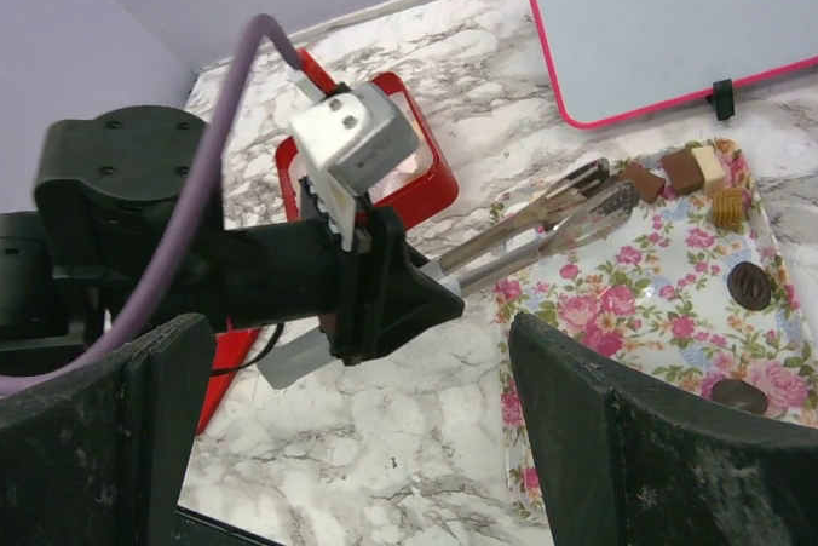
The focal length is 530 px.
Which direction, left or right, do you sweep the chocolate at pixel [678, 164] to get it farther from the gripper, as the camera sees it?
right
To move the chocolate at pixel [678, 164] farther from the frame's centre, would a left or right pan of the camera help?
left
